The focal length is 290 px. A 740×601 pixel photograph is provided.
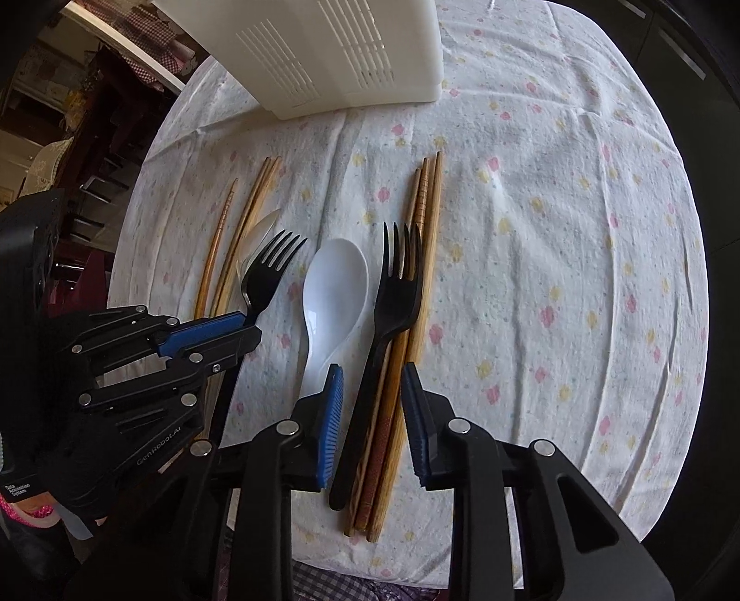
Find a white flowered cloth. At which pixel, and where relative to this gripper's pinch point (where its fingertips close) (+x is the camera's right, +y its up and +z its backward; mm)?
(555, 231), offset (101, 77, 2)

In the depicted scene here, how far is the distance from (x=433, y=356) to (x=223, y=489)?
11.2 centimetres

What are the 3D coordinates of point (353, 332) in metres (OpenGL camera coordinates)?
(-0.007, -0.014, -0.153)

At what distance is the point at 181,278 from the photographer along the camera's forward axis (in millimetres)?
200

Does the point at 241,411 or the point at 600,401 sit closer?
the point at 600,401

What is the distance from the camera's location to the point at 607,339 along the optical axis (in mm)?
112

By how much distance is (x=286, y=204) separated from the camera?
176mm

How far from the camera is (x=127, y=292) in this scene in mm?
231

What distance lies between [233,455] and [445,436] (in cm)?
6.4

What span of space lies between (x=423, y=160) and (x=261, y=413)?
185 mm

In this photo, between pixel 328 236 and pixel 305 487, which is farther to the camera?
pixel 328 236

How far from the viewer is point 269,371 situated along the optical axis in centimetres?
16.5

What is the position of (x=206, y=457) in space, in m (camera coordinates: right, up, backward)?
(-0.044, -0.042, -0.061)

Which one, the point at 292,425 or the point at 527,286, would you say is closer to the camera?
the point at 292,425

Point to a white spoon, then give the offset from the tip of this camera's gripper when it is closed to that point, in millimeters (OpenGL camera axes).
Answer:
(336, 291), offset (-18, 44, -26)

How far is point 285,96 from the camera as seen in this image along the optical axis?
6.20 inches

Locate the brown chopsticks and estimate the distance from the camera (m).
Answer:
(430, 259), 0.143 m

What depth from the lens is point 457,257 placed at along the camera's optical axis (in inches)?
5.57

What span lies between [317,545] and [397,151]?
0.27 metres

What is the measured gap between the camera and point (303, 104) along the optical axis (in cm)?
16.7
